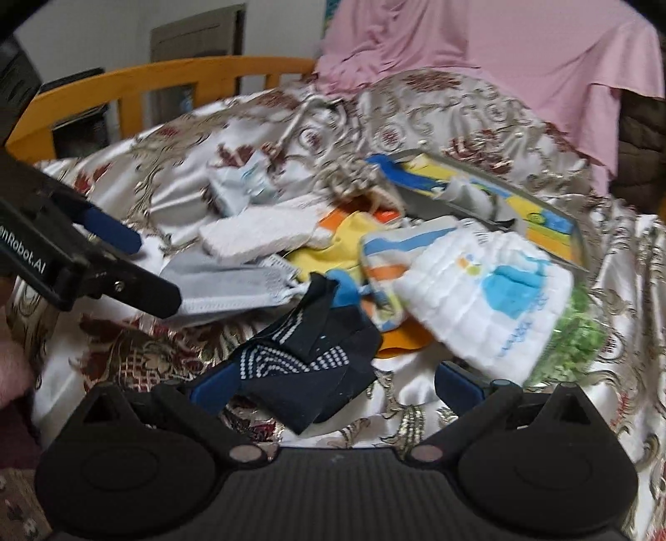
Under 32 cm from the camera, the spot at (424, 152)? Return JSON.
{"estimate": false}
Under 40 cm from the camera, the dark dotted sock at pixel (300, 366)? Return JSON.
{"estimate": true}
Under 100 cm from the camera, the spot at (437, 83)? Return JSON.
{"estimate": true}
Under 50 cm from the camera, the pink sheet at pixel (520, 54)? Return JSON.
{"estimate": false}
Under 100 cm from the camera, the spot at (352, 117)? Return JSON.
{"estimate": true}
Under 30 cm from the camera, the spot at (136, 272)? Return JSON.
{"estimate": true}
